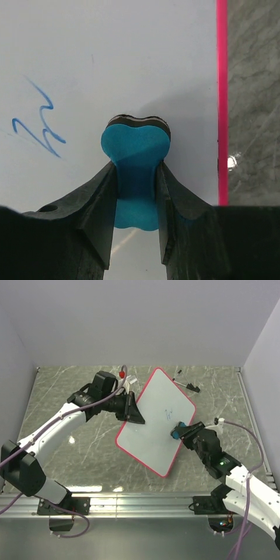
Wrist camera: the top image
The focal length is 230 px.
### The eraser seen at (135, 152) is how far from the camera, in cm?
Estimated at 12.6 centimetres.

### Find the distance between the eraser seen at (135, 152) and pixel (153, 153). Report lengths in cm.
approx 1.0 centimetres

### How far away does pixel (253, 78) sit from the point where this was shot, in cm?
23.4 centimetres, roughly.

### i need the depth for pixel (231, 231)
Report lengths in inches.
Estimated at 1.3 inches.

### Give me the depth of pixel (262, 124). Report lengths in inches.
Looks like 9.0 inches.

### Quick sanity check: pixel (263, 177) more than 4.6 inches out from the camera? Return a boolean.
True

